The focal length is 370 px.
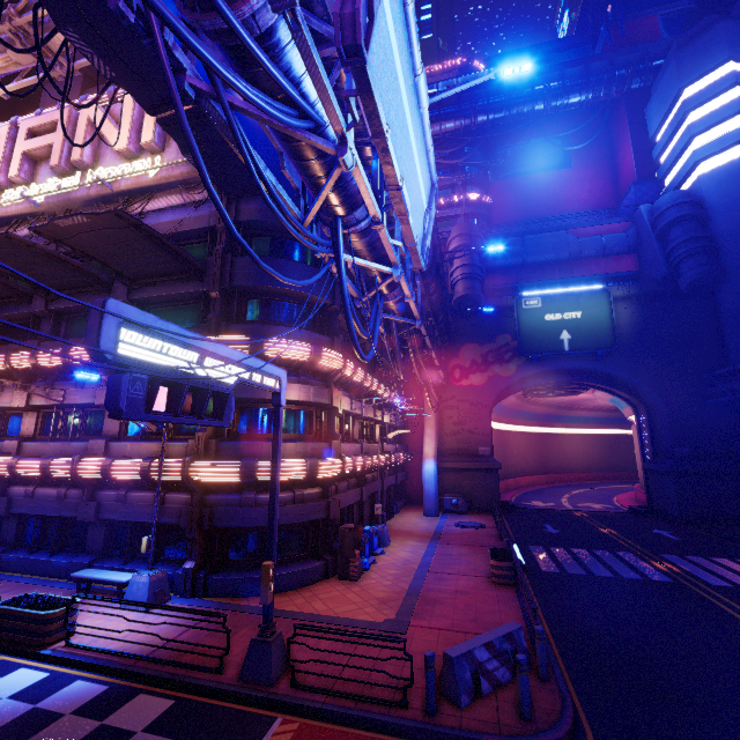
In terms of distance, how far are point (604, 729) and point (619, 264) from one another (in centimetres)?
3642

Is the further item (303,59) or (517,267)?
(517,267)

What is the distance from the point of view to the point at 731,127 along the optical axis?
29.9m

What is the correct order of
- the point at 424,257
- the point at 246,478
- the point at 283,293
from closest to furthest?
the point at 424,257 < the point at 246,478 < the point at 283,293

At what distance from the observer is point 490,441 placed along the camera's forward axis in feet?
105

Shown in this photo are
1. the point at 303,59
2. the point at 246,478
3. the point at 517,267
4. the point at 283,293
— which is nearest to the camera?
the point at 303,59

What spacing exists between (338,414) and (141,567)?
9.47m

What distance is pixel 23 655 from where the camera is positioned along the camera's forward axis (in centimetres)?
962

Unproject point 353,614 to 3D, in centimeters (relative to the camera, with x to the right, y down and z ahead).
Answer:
(-53, 775, 1172)

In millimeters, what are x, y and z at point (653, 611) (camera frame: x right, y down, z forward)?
(9590, 8145, 12500)

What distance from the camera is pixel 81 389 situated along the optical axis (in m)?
16.5

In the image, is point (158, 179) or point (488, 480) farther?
point (488, 480)

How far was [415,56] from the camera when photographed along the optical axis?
7871 mm

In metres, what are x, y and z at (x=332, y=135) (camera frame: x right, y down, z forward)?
(-0.73, -4.57, 7.22)

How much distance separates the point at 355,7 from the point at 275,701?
1219 cm

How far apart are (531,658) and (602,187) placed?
51.1 meters

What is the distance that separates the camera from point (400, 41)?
23.3 feet

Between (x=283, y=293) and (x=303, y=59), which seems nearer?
(x=303, y=59)

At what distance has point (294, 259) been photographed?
55.3 ft

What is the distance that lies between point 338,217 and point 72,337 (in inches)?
656

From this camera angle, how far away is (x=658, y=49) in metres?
39.1

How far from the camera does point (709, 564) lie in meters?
17.5

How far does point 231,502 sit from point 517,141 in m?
50.0
